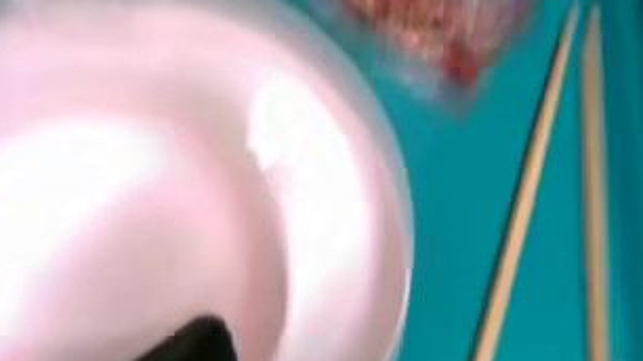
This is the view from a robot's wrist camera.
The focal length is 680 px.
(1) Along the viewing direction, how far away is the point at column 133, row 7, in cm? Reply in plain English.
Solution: I'd estimate 24.0 centimeters.
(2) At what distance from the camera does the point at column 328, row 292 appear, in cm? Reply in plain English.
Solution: Depth: 25.5 centimeters.
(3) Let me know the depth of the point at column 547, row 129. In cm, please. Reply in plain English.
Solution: Estimated at 27.4 centimeters.
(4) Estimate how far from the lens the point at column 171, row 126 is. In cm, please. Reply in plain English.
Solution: 24.8 centimeters.
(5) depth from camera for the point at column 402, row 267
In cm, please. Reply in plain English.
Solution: Approximately 24.7 centimeters.
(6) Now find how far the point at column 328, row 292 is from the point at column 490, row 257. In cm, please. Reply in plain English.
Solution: Around 6.8 centimeters, point to point.
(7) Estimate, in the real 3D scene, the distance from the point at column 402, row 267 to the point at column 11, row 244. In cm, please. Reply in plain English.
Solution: Best guess: 13.0 centimeters.
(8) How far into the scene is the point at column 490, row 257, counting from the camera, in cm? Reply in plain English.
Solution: 27.4 centimeters or so.
